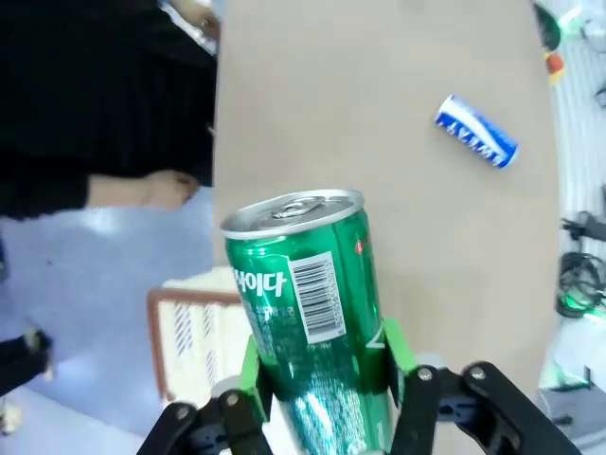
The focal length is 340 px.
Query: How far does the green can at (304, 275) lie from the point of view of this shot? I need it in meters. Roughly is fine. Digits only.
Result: 0.10
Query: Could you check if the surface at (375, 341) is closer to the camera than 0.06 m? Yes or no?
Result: No
